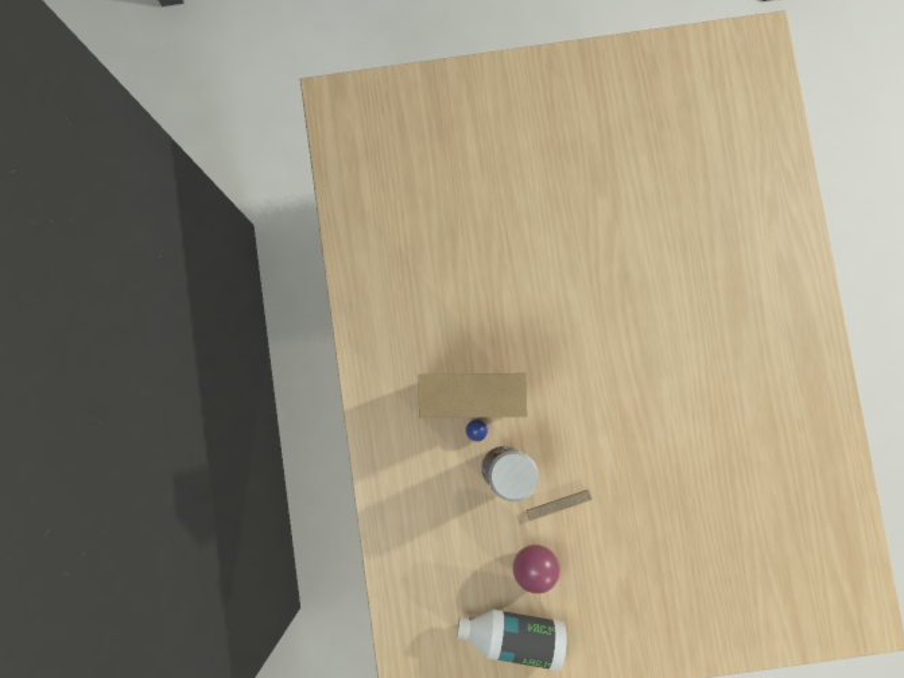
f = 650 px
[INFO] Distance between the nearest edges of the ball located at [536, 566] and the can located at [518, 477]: 0.08 m
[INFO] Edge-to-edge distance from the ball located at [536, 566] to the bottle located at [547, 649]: 0.03 m
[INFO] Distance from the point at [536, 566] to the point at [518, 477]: 0.14 m
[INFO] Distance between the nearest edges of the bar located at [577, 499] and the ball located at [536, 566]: 0.03 m
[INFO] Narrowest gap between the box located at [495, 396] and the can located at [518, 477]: 0.04 m
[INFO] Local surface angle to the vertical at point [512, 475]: 90 deg
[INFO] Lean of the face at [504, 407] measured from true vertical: 90 deg
